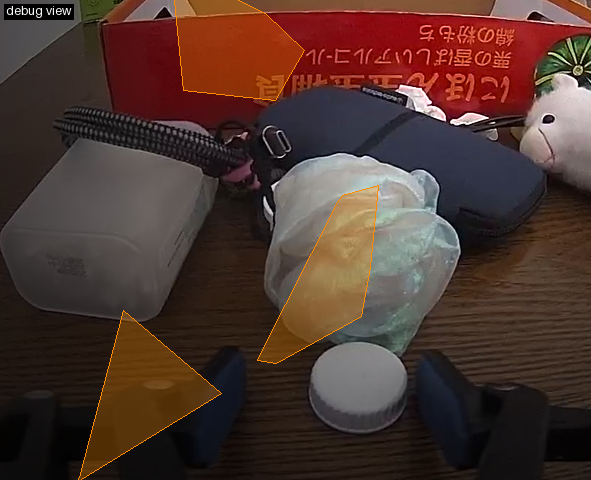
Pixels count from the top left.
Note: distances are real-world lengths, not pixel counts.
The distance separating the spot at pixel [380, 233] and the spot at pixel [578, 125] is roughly 141 mm.
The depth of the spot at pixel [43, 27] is 693 mm.
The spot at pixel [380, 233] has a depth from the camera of 156 mm.
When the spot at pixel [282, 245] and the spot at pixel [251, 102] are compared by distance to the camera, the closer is the spot at pixel [282, 245].
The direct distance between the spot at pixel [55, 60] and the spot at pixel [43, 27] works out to 293 mm.
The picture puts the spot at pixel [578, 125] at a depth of 230 mm.
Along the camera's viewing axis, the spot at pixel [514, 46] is 285 mm out.
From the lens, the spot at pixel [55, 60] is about 470 mm away.
